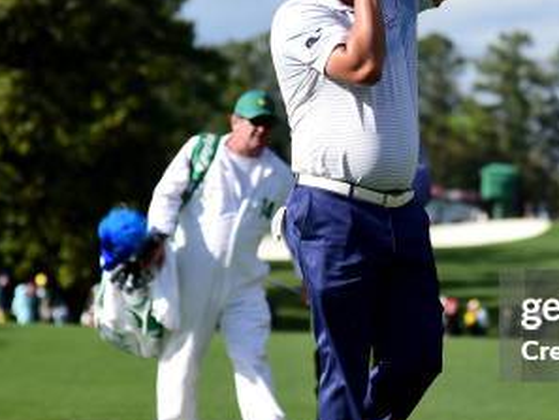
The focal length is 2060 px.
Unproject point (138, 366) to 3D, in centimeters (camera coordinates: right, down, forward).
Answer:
(-182, 202, 2677)

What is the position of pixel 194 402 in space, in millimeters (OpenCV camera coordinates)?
(-491, 1115, 12006)

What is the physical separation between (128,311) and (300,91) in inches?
176

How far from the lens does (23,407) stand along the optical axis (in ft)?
63.1

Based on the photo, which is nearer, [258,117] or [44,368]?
[258,117]

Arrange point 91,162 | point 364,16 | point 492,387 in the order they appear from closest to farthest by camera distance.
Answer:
point 364,16 < point 492,387 < point 91,162

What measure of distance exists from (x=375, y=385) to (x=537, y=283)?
6.71 metres

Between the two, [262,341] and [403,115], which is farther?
[262,341]

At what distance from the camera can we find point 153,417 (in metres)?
18.4

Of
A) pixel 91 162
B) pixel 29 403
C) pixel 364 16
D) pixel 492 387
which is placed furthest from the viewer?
pixel 91 162

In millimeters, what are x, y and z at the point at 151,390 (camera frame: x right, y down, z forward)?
(-1397, 1976, 22641)

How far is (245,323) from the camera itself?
1214cm

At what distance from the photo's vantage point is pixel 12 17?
55965 mm

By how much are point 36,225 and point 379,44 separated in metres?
49.0

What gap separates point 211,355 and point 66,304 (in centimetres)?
2820

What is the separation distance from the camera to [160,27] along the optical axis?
57.2 m

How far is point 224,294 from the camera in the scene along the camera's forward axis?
12.1 metres

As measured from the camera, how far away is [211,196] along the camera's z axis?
1195 cm

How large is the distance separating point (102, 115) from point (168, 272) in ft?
146

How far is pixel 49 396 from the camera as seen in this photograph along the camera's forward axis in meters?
21.1

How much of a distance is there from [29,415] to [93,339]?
1296cm

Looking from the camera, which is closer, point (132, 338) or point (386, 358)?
point (386, 358)

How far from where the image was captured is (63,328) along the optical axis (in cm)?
3398
